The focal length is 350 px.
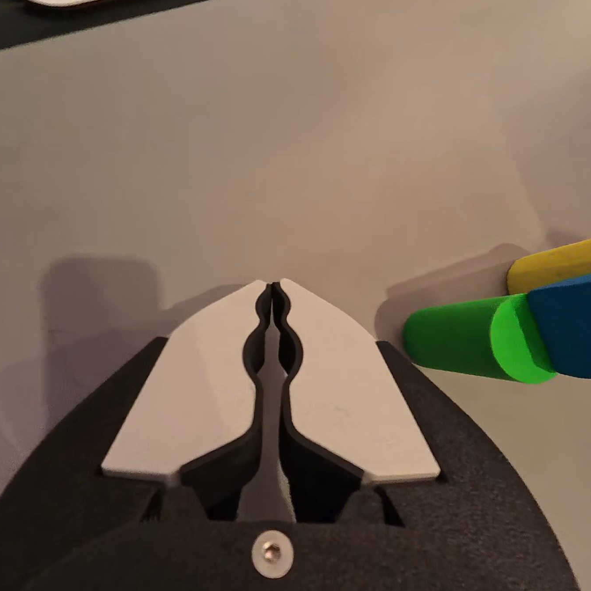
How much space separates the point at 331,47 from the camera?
0.194 metres

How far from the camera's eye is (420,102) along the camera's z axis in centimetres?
20.0

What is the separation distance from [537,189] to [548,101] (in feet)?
0.177

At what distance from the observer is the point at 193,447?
0.066m

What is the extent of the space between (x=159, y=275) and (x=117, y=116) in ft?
0.262

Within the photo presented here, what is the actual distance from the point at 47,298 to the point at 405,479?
0.529 ft

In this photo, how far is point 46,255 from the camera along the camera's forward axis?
154mm

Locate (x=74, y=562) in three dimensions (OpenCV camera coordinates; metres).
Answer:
(-0.030, 0.036, 0.045)

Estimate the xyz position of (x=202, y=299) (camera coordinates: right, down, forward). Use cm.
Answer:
(-4.5, 0.2, 16.6)

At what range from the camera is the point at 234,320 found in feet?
0.334

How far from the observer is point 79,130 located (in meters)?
0.164

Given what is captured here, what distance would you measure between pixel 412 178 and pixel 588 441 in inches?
6.57

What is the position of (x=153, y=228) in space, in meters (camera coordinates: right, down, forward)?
(-0.068, -0.032, 0.165)

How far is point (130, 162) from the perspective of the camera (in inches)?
6.56

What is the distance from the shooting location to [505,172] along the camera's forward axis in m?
0.204

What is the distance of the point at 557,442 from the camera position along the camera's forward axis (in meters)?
0.191
